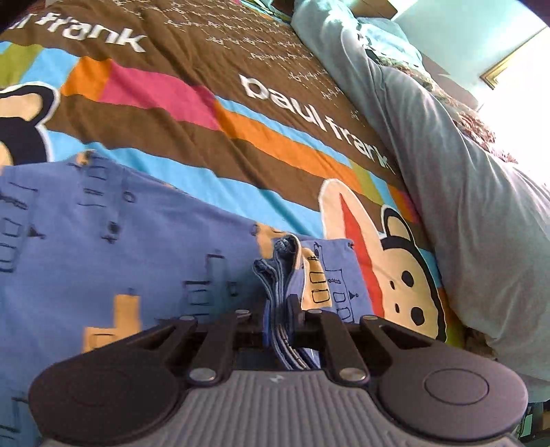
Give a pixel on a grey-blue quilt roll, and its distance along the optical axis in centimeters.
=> <457, 192>, 42.5 cm
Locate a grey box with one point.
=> No grey box visible
